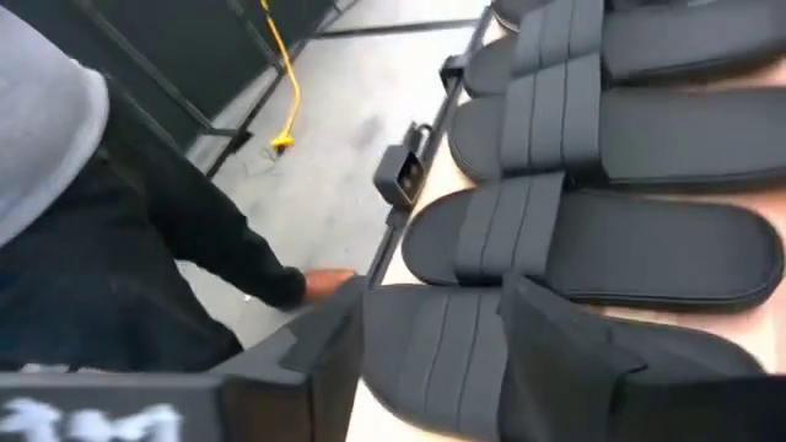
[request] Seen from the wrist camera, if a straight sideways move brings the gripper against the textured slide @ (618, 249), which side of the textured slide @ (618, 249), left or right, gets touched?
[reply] Left.
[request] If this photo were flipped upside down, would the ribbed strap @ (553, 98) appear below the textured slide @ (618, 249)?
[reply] Yes.
